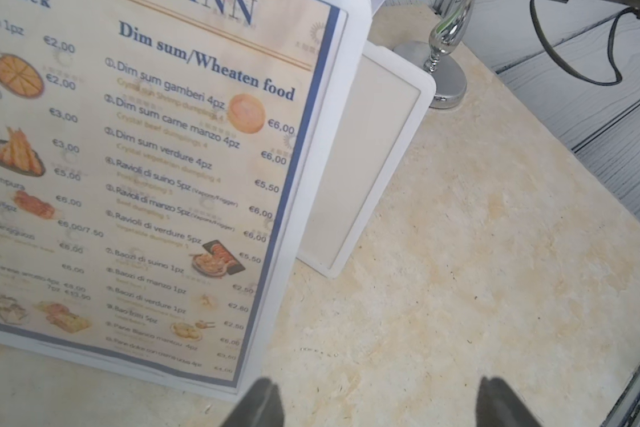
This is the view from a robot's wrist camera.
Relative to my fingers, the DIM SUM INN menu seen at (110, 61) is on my left.
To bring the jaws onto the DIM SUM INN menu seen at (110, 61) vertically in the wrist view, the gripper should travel 5.1 centimeters up.
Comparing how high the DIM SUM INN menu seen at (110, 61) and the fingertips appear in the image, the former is higher.
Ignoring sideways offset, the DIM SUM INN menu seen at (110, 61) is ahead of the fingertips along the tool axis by 11.8 centimeters.
